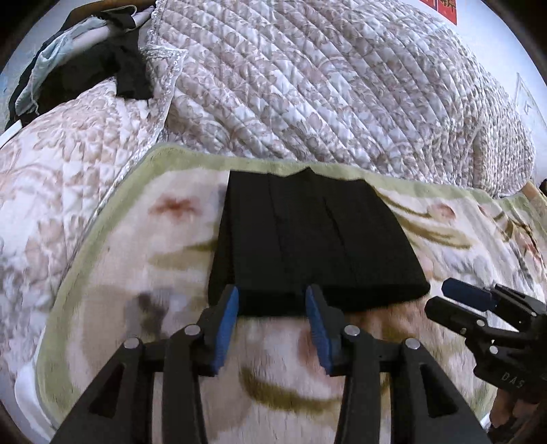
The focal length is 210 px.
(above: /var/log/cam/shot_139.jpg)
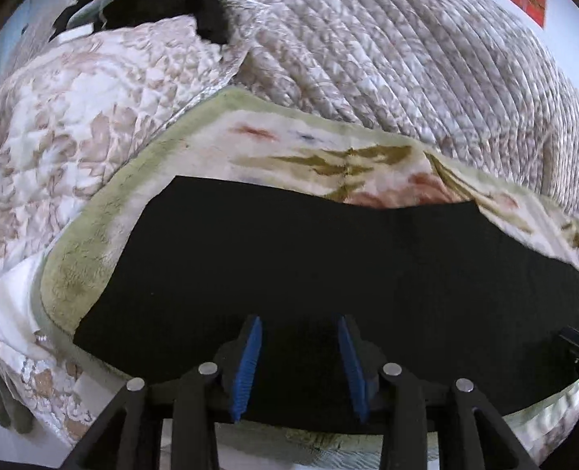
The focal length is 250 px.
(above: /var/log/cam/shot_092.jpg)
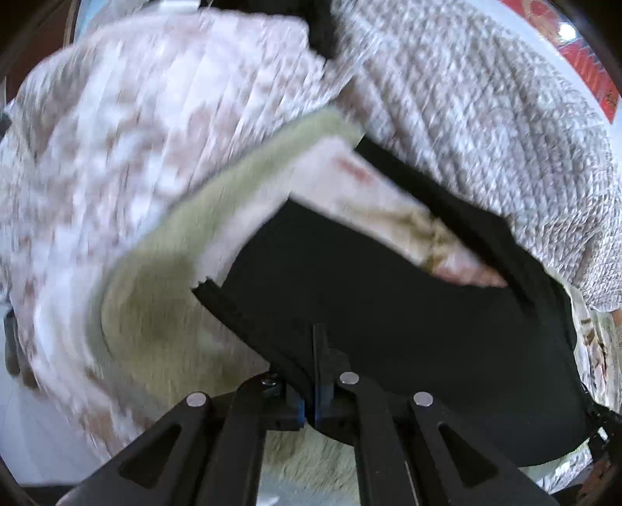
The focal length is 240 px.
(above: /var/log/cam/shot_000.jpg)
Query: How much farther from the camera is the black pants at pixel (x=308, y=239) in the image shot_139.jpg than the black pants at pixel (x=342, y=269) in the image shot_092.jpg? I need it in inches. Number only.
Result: 1.9
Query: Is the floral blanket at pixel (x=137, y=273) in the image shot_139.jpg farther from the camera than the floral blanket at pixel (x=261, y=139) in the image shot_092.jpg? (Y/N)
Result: N
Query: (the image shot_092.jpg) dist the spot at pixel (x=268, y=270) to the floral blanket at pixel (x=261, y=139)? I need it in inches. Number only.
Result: 8.0
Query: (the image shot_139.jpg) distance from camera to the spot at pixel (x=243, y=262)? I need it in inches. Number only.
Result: 7.0
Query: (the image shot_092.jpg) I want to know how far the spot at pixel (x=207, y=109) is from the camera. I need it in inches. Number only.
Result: 12.6
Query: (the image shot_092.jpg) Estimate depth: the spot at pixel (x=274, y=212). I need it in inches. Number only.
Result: 7.4
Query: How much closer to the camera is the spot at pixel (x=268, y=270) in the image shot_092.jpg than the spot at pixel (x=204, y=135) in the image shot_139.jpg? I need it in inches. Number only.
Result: 8.7
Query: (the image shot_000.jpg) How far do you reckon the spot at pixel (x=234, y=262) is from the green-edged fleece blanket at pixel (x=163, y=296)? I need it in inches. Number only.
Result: 1.9
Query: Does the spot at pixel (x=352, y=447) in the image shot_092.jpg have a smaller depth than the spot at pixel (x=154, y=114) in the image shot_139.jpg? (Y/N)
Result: Y
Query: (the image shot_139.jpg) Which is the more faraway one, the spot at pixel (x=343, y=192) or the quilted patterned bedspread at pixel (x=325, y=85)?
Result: quilted patterned bedspread at pixel (x=325, y=85)
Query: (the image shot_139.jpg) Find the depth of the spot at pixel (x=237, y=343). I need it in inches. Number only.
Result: 6.1
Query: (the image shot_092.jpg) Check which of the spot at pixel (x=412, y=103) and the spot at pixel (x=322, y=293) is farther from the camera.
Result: spot at pixel (x=412, y=103)
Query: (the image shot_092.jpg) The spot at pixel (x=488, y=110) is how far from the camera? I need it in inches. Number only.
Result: 14.7
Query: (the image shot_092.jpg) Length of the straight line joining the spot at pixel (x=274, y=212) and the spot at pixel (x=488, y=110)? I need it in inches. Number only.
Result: 22.0
